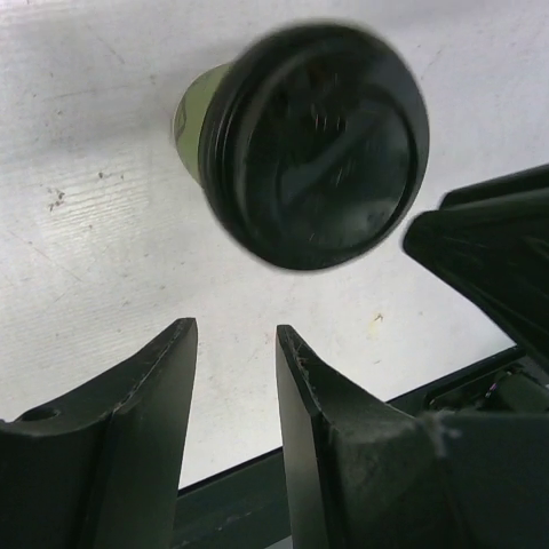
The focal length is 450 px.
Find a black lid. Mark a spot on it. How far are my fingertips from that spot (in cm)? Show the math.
Where the fingertips would meet: pixel (234, 331), depth: about 14.9 cm
Black lid: pixel (313, 149), depth: about 14.3 cm
Forward = object depth - fingertip depth = 14.3 - 14.9 = -0.6 cm
Right of the fingertips: about 2.6 cm
Down from the fingertips: about -5.8 cm
Total distance = sqrt(forward^2 + right^2 + down^2) = sqrt((-0.6)^2 + 2.6^2 + (-5.8)^2) = 6.4 cm
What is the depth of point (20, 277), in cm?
25.1
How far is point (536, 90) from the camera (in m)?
0.332
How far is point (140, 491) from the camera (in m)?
0.080
